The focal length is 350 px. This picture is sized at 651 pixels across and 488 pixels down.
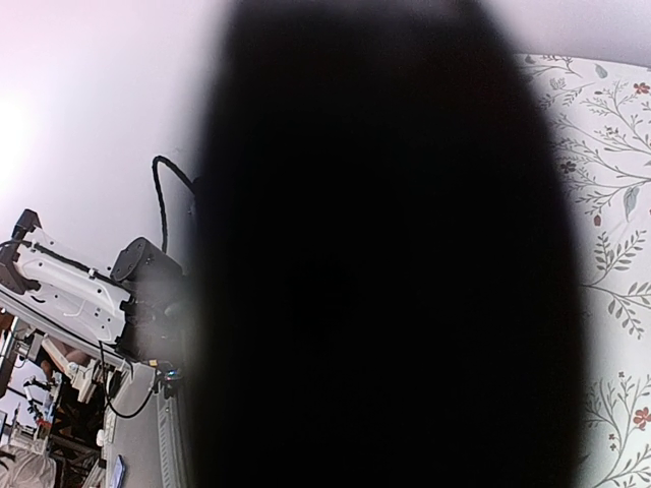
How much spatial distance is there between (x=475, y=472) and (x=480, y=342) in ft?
0.33

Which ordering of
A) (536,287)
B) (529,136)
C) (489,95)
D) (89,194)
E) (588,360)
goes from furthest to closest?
(89,194)
(489,95)
(529,136)
(536,287)
(588,360)

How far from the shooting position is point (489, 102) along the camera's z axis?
1.178 ft

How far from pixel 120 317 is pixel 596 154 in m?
0.55

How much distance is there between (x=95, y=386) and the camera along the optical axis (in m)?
1.21

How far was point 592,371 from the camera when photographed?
171mm

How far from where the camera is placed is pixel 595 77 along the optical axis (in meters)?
0.26

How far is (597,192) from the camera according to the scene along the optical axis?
0.22 m

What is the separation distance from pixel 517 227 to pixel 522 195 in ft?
0.11

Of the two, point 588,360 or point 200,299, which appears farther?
point 200,299

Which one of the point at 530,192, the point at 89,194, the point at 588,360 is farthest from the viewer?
the point at 89,194

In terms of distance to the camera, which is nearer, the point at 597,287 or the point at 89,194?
the point at 597,287

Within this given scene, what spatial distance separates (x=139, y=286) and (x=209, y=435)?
25.6cm

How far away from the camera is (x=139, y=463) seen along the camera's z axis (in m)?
0.55

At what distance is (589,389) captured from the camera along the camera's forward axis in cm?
16.6

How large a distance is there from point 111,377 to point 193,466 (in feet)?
2.78

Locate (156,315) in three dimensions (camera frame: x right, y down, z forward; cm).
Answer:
(-19.8, 8.5, 36.3)

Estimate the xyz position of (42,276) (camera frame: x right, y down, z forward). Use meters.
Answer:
(-0.369, 0.043, 0.343)

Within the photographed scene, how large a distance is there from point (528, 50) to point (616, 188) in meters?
0.26

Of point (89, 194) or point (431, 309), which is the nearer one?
point (431, 309)

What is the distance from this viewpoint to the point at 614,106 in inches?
9.22

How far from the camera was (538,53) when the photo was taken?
1.125 feet

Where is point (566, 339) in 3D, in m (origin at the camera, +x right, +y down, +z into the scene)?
(0.166, 0.067, 0.196)
